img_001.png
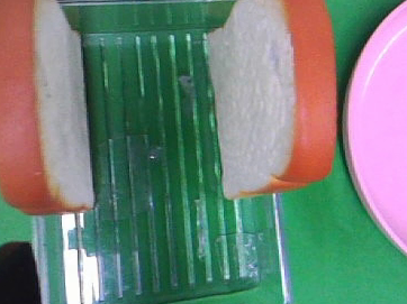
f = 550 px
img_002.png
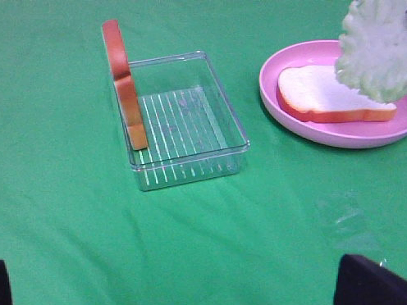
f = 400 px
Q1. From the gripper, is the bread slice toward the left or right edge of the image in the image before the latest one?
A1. Left

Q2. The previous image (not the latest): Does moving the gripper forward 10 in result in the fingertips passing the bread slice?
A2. Yes

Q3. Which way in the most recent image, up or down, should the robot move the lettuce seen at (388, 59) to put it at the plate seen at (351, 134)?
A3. Down

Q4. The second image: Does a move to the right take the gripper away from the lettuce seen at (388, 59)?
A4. No

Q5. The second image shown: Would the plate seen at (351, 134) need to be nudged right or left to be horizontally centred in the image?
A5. Left

